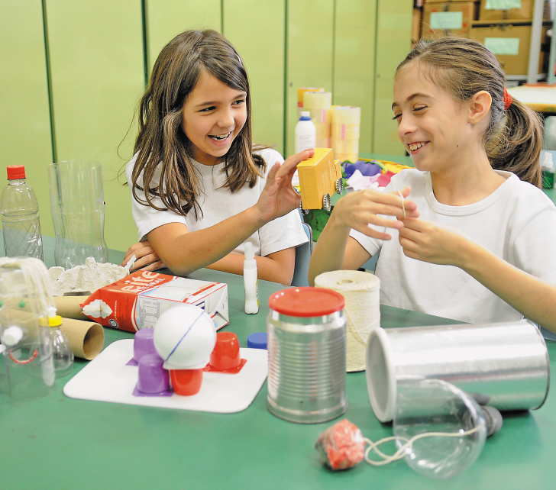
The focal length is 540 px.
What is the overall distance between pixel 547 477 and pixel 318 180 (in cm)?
67

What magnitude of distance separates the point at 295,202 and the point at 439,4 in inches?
176

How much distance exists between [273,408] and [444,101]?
795mm

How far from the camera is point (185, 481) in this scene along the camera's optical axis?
2.13 ft

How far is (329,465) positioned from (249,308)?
0.51 m

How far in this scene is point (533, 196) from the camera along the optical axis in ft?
3.95

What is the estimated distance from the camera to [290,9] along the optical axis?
3523 mm

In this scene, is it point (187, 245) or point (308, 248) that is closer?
point (187, 245)

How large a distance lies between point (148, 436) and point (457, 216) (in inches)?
34.0

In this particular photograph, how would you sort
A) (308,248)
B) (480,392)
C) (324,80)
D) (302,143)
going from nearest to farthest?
(480,392) < (308,248) < (302,143) < (324,80)

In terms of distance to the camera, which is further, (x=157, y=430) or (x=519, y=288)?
(x=519, y=288)

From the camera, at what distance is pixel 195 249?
1342 mm

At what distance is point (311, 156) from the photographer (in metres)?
1.15

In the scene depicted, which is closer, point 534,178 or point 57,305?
point 57,305

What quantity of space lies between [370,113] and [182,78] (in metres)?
3.65

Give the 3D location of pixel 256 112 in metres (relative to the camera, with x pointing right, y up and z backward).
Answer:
(-0.14, 0.85, -3.45)

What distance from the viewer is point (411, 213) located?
3.18 feet

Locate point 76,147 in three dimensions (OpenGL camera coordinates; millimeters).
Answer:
(-911, 441, -2424)

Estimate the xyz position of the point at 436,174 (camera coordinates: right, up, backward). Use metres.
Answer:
(0.39, 0.17, -1.32)

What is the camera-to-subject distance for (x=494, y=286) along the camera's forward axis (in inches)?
39.6

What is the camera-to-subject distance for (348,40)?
428 cm

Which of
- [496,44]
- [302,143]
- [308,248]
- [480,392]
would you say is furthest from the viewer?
[496,44]

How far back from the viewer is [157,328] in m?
0.78
